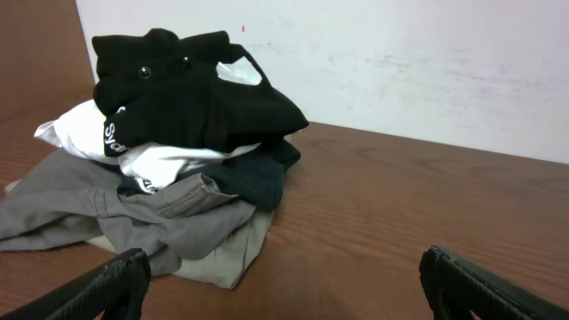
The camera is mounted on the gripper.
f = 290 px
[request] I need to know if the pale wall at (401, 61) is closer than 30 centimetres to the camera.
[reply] no
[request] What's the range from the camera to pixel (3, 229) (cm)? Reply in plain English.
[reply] Looking through the camera, pixel (3, 229) is about 25.8 centimetres away.
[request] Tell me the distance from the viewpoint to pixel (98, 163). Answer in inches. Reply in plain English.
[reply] Measured from the camera, pixel (98, 163) is 11.8 inches away.
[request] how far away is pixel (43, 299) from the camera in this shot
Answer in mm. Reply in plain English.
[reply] The range from the camera to pixel (43, 299) is 61 millimetres.
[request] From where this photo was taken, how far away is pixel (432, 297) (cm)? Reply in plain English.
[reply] The camera is separated from pixel (432, 297) by 8.9 centimetres.
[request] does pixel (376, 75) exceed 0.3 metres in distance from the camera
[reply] yes
